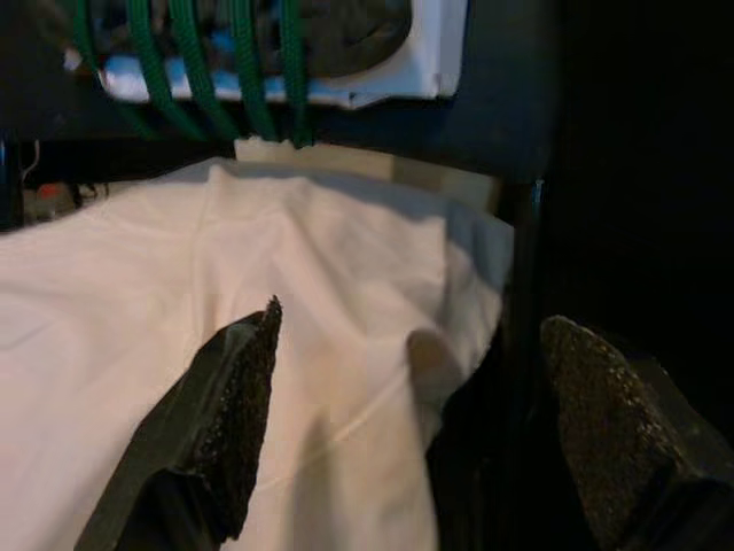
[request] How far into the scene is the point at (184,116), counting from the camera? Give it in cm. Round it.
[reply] 30cm
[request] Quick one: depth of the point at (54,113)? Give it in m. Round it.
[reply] 0.32m
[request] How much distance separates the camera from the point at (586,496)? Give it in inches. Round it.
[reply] 3in
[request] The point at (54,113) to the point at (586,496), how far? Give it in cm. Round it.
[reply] 38cm
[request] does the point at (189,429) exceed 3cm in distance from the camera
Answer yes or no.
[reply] yes
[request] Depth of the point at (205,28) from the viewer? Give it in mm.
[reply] 268mm
